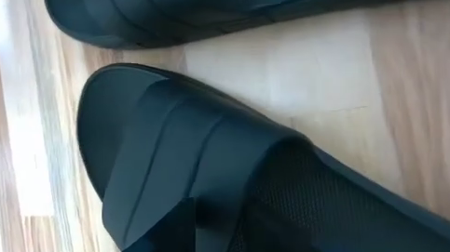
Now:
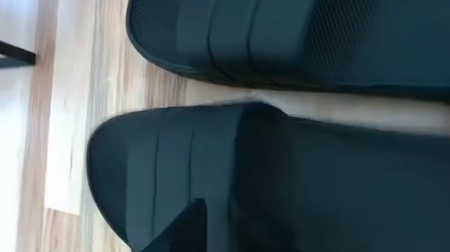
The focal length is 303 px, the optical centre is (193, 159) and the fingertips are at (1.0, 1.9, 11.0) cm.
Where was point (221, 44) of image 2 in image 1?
out of view
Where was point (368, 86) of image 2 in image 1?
[281, 2]
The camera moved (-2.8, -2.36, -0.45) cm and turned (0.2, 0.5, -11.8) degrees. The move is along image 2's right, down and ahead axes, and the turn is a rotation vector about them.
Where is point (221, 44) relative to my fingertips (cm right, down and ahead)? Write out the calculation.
In image 1: out of view, so can't triangulate
Depth: about 12.9 cm
Right of the camera = (x - centre x) * depth / focal length = (221 - 193) * 12.9 / 303 = 1.2 cm
Down from the camera = (y - centre y) * depth / focal length = (44 - 159) * 12.9 / 303 = -4.9 cm
Offset = (right, down, depth) - fingertips = (1.2, -4.9, 12.9) - (1.0, 1.9, 11.0) = (0.2, -6.8, 1.9) cm
Between the fingers? no
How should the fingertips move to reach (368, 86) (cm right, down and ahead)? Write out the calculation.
In image 1: (281, 2)
Lens distortion: small
With the camera's turn undone = (281, 2) rotated by (-0.2, -0.5, 11.8) degrees = (308, 25)
Shift in y = 25 - 86 = -61 px
Pixels from centre = 25 - 159 = -134 px
Depth = (focal length * move down - pixels from centre * move ahead) / shift = (303 * (-2.36) - (-134) * (-0.45)) / (-61) = (-715.08 - 60.3) / (-61) = -775.38 / (-61) = 12.7 cm
Right of the camera = (x - centre x) * depth / focal length = (368 - 193) * 12.7 / 303 = 7.3 cm
Down from the camera = (y - centre y) * depth / focal length = (86 - 159) * 12.7 / 303 = -3.1 cm
Offset = (right, down, depth) - fingertips = (7.3, -3.1, 12.7) - (1.0, 1.9, 11.0) = (6.3, -5.0, 1.7) cm
Between the fingers? no
